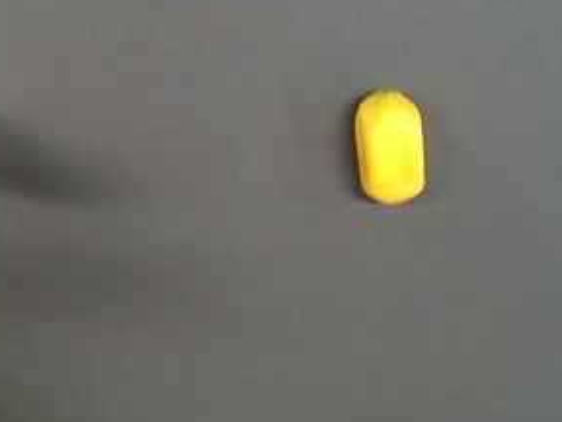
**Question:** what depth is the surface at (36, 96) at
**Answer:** 21.4 in.

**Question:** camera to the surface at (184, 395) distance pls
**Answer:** 24.9 in.

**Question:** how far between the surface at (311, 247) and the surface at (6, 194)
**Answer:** 9.5 in.

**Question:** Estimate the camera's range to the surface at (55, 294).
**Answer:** 23.4 in.

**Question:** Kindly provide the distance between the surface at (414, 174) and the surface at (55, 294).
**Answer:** 11.6 in.

